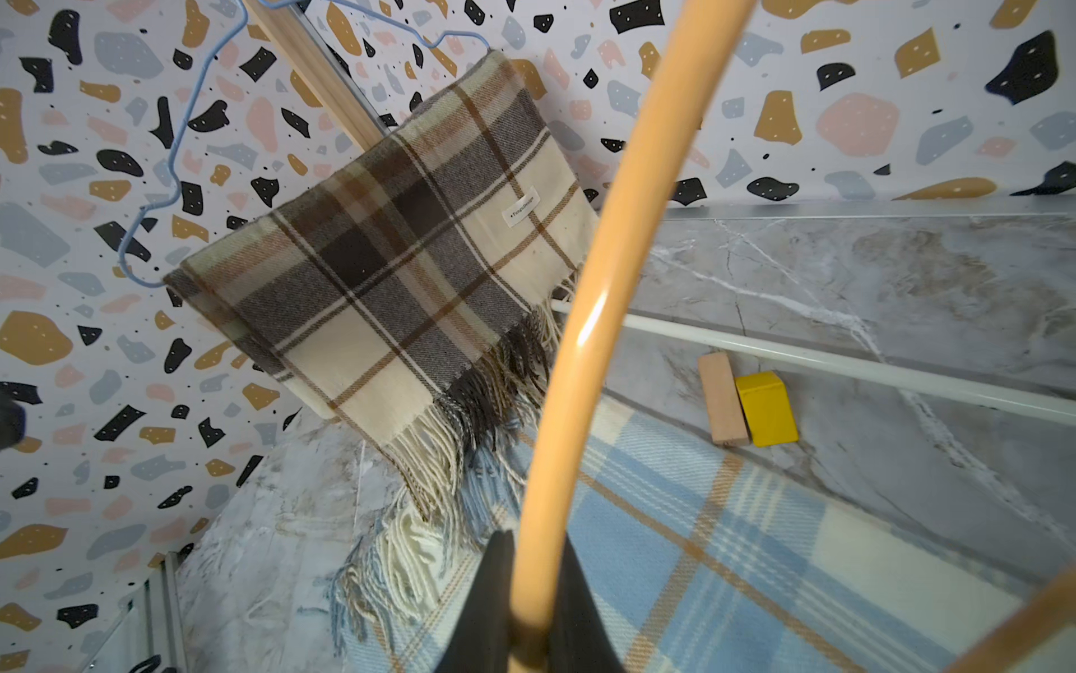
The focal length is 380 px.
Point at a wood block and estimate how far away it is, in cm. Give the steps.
Location: (715, 370)
Opposite edges: (712, 353), (732, 445)
Size in pixels = √((732 − 712)² + (445 − 353)²) = 94 px
Actual size ≈ 7.4 cm
Distance = focal length × actual size / size in pixels = 380 × 7.4 / 94 = 29.9 cm
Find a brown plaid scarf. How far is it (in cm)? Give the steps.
Location: (379, 293)
Opposite edges: (311, 406), (555, 141)
Size in pixels = √((555 − 311)² + (406 − 141)²) = 360 px
Actual size ≈ 37.7 cm
Distance = focal length × actual size / size in pixels = 380 × 37.7 / 360 = 39.8 cm
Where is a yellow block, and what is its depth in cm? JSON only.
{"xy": [764, 398], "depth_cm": 27.8}
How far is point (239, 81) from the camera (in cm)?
57.5
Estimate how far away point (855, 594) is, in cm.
20.7
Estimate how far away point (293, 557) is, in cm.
46.2
